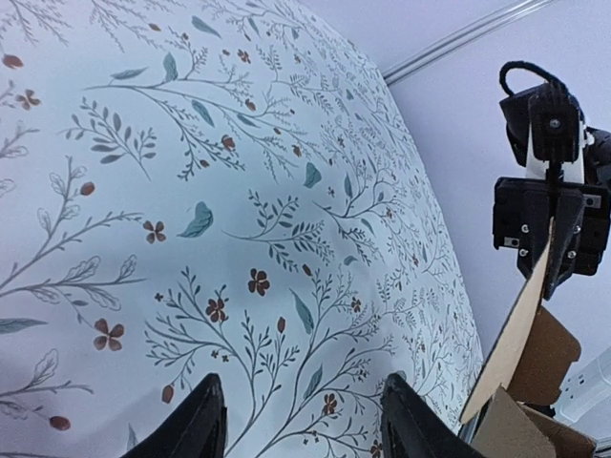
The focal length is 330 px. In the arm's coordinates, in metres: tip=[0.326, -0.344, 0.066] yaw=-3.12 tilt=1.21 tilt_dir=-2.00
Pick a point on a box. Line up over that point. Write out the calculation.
Box: at (546, 341)
Where the gripper would land: (192, 390)
Gap right in the image: about 0.162 m
Gap up in the image: about 0.018 m
Image right, in the arm's axes = (cos(yaw), sin(yaw)) = (cos(-3.12), sin(-3.12)) = (-1.000, -0.022)
Image up, in the arm's axes = (-sin(yaw), cos(yaw)) = (0.022, -1.000)
Move = gap right * image right + gap up * image up = 0.162 * (-1.000, -0.022) + 0.018 * (0.022, -1.000) = (-0.162, -0.022) m
Goal = tip + move = (0.326, -0.344) + (-0.162, -0.022) = (0.164, -0.366) m
Distance to move = sqrt((-0.162)^2 + (-0.022)^2) = 0.163 m
Already lined up (within 0.02 m)? 0.163 >= 0.02, so no
